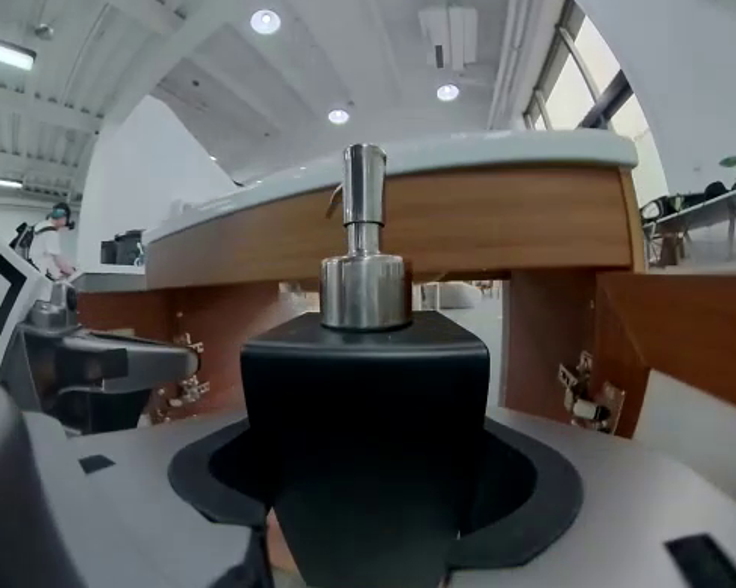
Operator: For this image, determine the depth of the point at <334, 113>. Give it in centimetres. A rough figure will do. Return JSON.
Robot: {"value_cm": 482}
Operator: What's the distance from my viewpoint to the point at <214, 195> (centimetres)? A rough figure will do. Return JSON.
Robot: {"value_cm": 376}
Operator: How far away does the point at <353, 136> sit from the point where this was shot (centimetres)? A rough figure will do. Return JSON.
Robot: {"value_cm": 607}
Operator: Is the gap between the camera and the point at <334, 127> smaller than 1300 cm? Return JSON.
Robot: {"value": true}
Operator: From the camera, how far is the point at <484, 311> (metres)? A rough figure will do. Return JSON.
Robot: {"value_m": 2.47}
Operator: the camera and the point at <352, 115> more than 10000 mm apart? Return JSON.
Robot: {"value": false}
